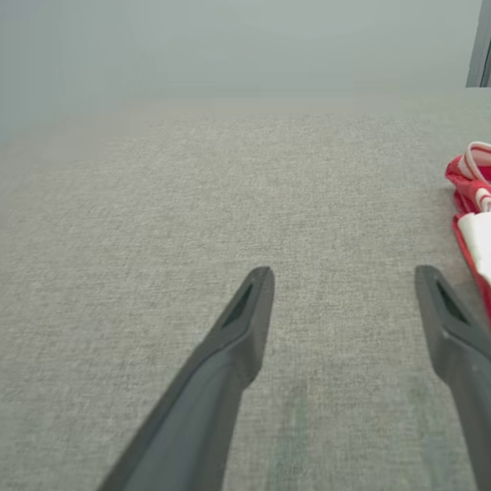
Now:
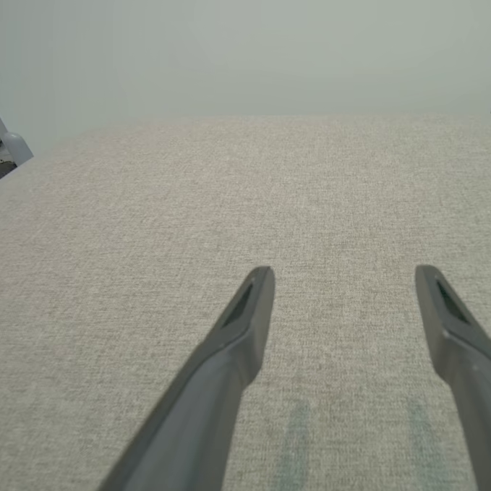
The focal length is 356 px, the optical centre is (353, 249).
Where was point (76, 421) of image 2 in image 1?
[14, 422]
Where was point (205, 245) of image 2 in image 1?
[156, 232]
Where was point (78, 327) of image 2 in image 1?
[18, 325]
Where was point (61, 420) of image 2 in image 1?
out of view
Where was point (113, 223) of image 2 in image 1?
[60, 215]
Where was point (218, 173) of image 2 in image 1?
[172, 157]
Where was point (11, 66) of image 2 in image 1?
out of view
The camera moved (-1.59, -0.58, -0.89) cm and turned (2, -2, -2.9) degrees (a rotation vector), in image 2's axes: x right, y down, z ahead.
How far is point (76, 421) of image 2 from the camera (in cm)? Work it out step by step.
In image 1: (14, 422)
Lens distortion: too large to triangulate
Depth by eye ≈ 14.3 cm
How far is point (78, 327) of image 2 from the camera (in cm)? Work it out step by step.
In image 1: (18, 325)
Lens distortion: too large to triangulate
Depth by eye ≈ 17.5 cm
